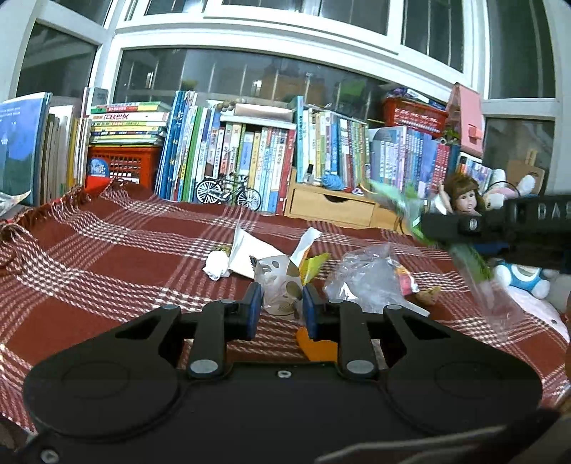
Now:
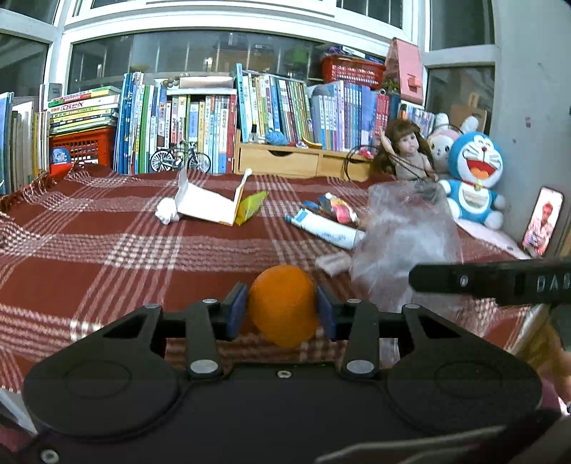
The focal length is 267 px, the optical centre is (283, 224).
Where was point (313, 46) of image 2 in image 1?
[376, 85]
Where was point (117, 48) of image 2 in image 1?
[169, 60]
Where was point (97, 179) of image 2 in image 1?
[137, 203]
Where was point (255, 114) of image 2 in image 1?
[313, 153]
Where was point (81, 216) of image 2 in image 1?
[115, 251]
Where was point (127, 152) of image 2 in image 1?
[171, 176]
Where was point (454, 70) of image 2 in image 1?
[511, 121]
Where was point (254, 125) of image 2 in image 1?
[311, 165]
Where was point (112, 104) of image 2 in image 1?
[160, 122]
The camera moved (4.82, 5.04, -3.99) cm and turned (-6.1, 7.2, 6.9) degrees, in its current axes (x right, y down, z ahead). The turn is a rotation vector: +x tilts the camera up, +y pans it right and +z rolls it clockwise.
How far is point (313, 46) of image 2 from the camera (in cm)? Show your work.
Match in image 1: (376, 85)
Lens distortion: too large to triangulate
Estimated depth ≈ 87.3 cm
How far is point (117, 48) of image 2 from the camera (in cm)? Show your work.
Match in image 1: (169, 60)
Lens distortion: too large to triangulate
Estimated depth ≈ 72.8 cm
